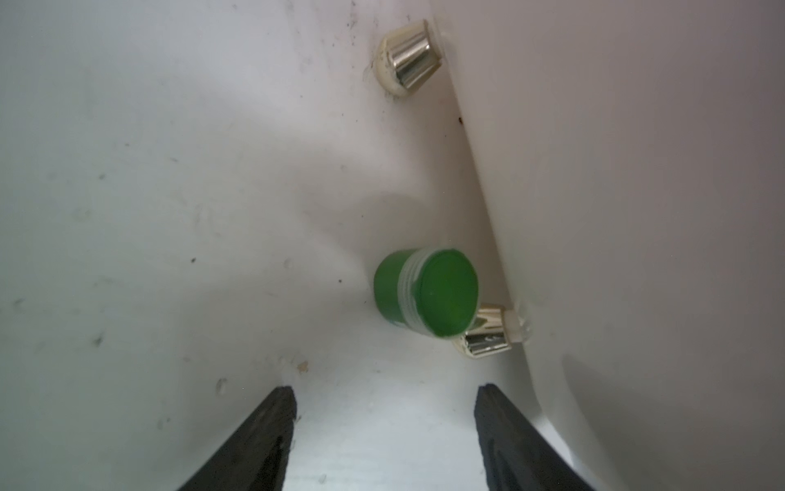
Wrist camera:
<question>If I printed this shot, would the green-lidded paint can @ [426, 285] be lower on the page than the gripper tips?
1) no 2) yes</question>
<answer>1) no</answer>
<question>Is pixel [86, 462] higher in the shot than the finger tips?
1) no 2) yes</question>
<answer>1) no</answer>
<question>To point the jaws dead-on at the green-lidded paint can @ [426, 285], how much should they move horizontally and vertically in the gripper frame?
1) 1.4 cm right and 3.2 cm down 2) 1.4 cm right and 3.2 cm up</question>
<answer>2) 1.4 cm right and 3.2 cm up</answer>
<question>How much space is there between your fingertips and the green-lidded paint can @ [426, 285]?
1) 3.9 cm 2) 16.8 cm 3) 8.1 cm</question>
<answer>1) 3.9 cm</answer>
